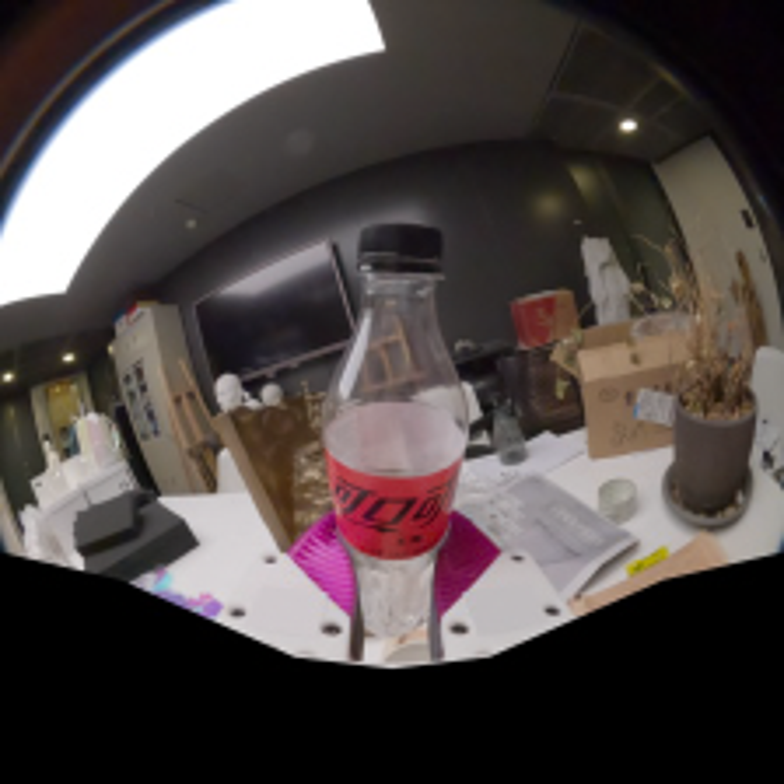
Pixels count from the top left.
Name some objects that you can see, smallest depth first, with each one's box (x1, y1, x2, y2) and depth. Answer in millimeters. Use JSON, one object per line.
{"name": "cardboard box", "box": [578, 322, 686, 458], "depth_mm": 580}
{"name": "cardboard box", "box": [511, 290, 578, 346], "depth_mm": 1754}
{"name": "white sculpture", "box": [214, 374, 262, 413], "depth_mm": 2268}
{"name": "wall-mounted television", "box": [196, 242, 354, 382], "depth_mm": 2297}

